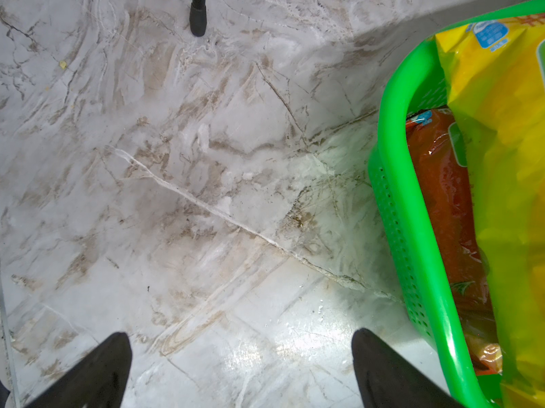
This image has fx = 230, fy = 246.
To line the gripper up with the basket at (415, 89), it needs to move 4.5 in right.
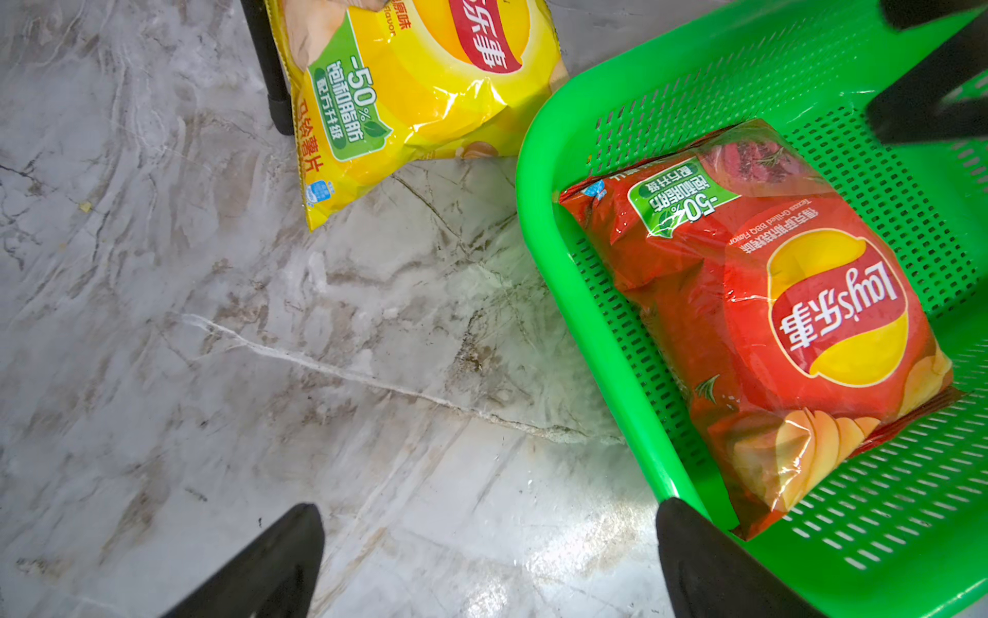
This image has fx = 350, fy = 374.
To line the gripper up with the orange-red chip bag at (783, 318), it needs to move 5.7 in right.
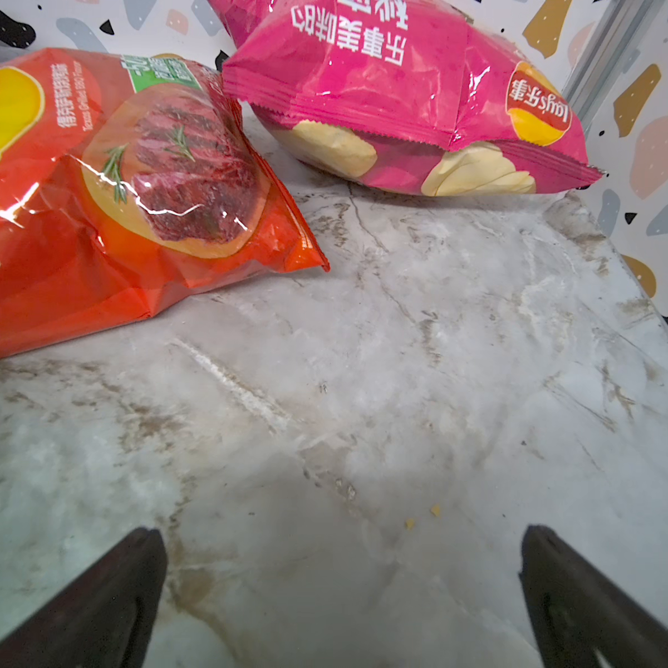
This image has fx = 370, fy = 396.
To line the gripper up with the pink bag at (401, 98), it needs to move 1.0 in right.
